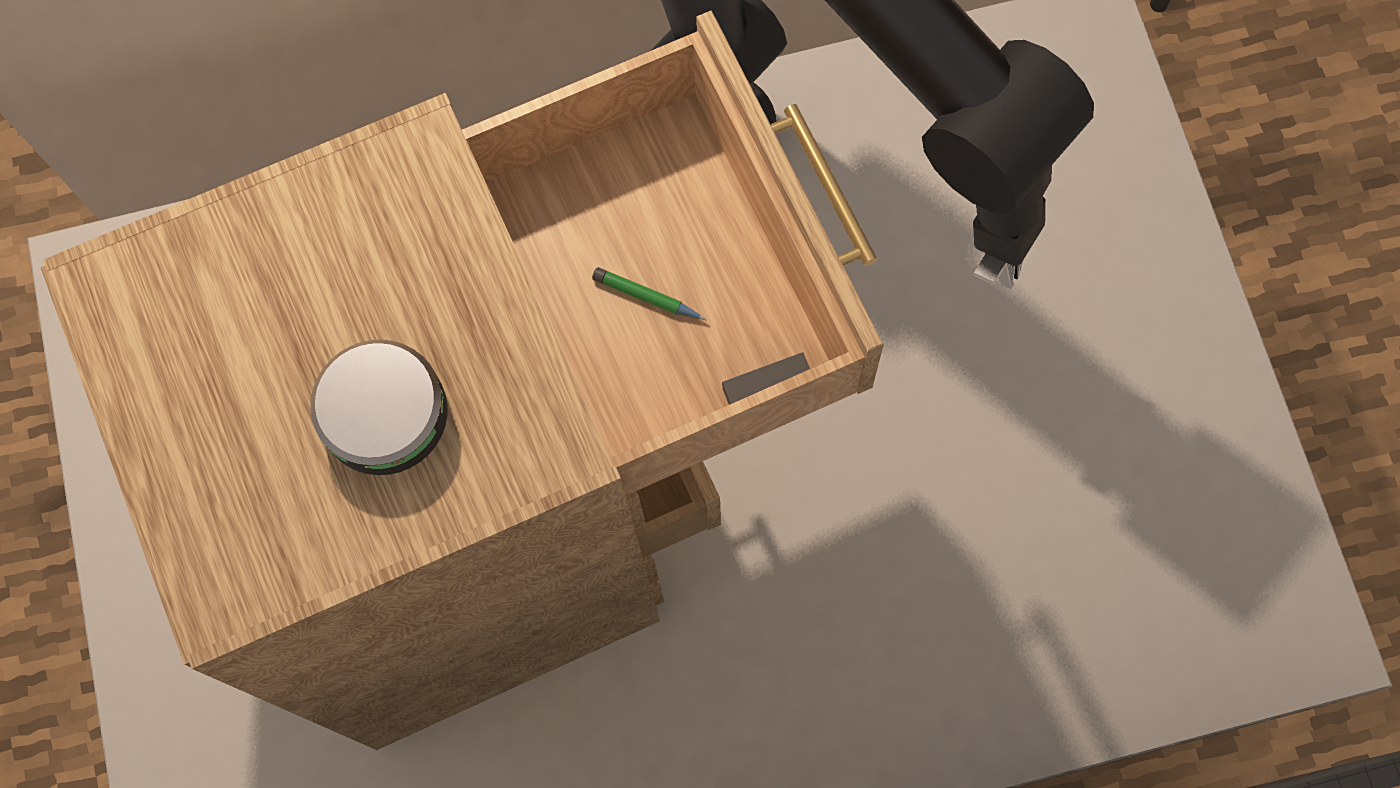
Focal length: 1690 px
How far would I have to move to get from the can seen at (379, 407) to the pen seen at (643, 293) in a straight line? approx. 0.25 m
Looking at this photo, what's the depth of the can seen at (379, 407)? approx. 1.09 m
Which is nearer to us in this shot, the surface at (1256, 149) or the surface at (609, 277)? the surface at (609, 277)
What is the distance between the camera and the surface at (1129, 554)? approx. 1.67 m
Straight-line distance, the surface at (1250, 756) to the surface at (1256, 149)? approx. 0.95 m
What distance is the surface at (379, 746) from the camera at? approx. 1.62 m
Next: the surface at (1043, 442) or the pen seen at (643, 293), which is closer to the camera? the pen seen at (643, 293)
